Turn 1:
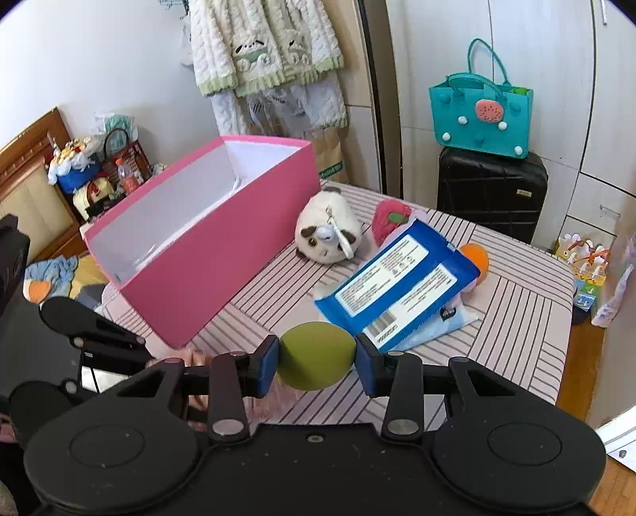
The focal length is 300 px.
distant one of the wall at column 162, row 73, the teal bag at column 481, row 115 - the wall
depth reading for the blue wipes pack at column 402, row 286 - 9.4 in
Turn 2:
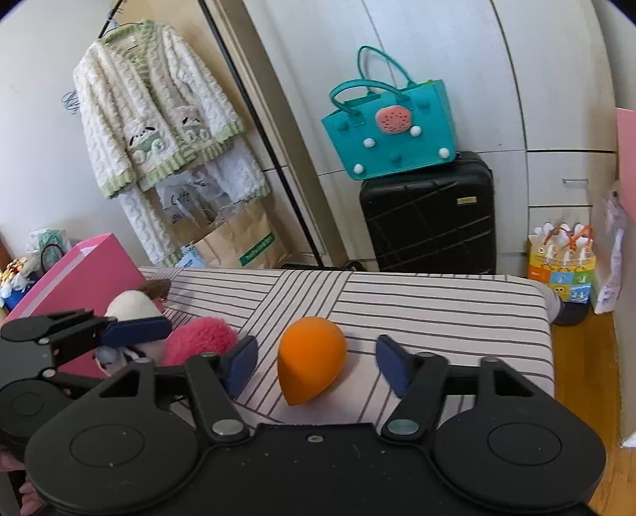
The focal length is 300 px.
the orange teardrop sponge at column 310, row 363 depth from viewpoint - 5.8 in
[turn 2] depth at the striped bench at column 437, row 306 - 7.0 in
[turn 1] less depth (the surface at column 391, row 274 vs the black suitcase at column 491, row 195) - the surface at column 391, row 274
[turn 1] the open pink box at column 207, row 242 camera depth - 10.7 in
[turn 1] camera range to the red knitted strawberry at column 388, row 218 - 12.2 in
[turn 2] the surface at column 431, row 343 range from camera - 6.2 in
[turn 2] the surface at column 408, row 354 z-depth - 4.4 in
